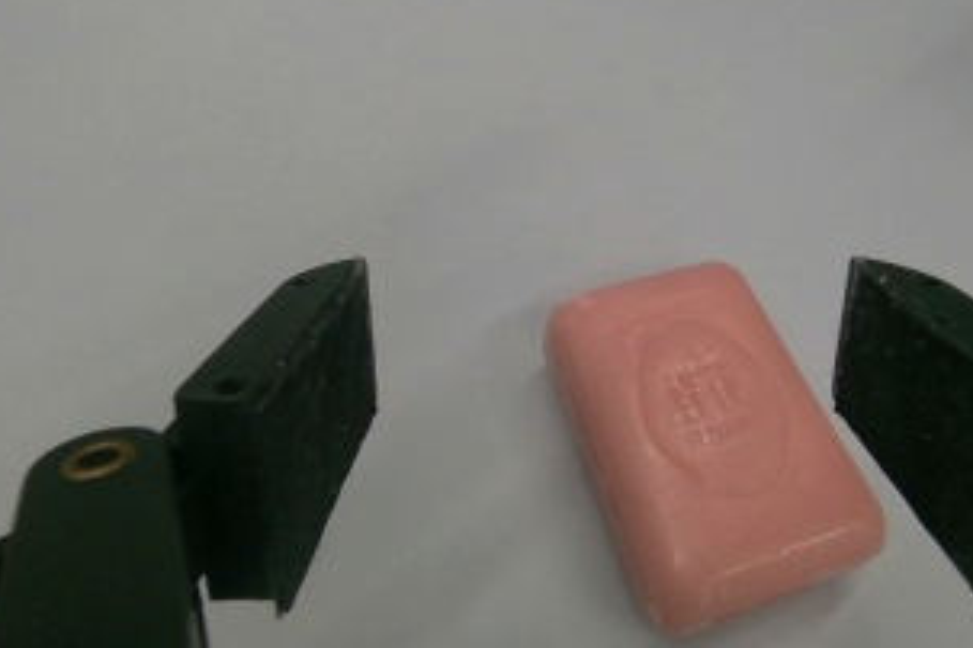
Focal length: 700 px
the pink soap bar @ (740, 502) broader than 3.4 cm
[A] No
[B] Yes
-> [B]
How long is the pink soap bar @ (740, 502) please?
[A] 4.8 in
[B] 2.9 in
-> [B]
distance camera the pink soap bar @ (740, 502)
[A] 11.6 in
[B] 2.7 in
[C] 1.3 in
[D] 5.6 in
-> [D]
